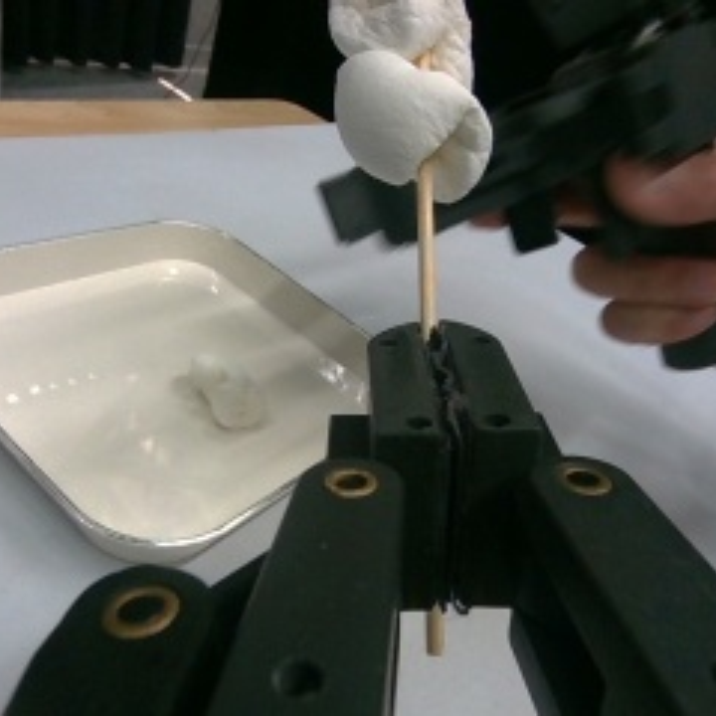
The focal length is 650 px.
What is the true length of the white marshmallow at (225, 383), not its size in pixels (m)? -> 0.031 m
